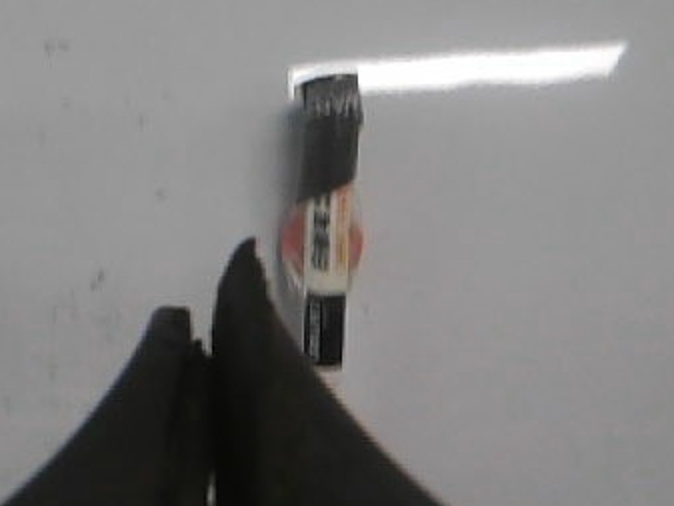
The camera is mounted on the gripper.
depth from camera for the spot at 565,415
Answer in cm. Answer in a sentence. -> I'd estimate 39.3 centimeters.
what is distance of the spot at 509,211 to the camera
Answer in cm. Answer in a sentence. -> The depth is 37.8 centimeters.
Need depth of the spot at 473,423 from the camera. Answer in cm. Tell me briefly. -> Roughly 39.0 centimeters.
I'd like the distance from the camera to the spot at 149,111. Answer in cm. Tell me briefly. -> Looks like 35.5 centimeters.
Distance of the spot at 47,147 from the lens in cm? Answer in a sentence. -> That's 35.3 centimeters.
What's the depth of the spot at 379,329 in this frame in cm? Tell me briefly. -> 37.9 centimeters.
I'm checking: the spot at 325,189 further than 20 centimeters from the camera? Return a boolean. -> True
